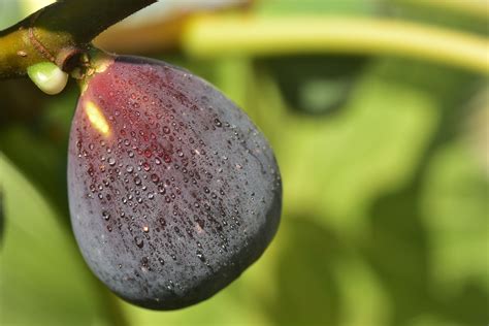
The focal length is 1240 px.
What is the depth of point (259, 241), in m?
0.273
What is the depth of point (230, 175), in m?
0.263
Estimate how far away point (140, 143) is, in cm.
26.0
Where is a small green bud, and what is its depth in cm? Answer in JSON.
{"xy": [47, 77], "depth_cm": 24.3}
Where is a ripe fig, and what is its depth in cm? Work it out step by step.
Position in the image: (167, 185)
Edges: (124, 57), (204, 298)
Size in the image = √((204 − 124)² + (298 − 57)²) = 254 px
Actual size ≈ 5.4 cm
Depth = focal length × actual size / size in the image = 1240 × 5.4 / 254 = 26.4 cm
